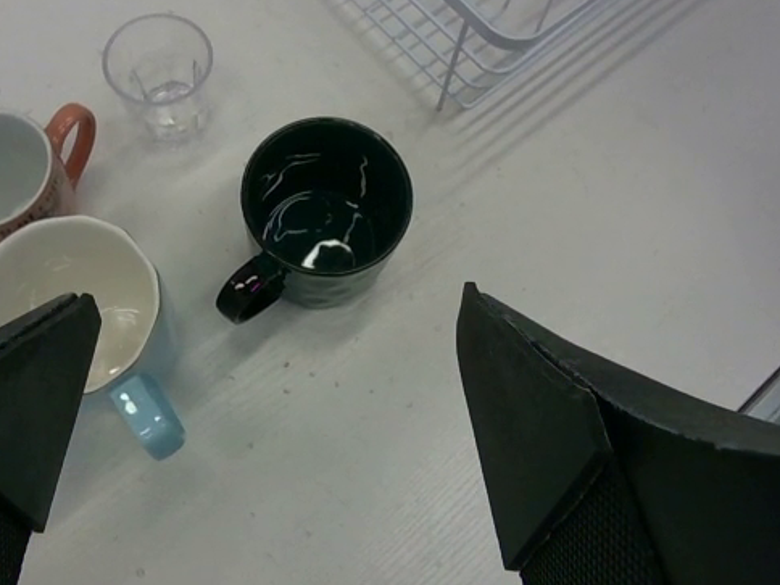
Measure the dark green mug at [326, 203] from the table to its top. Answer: 8.2 centimeters
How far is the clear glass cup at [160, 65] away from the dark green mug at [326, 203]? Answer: 14.0 centimeters
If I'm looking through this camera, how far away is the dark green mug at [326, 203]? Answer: 40.1 centimeters
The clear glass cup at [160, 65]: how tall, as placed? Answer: 7.0 centimeters
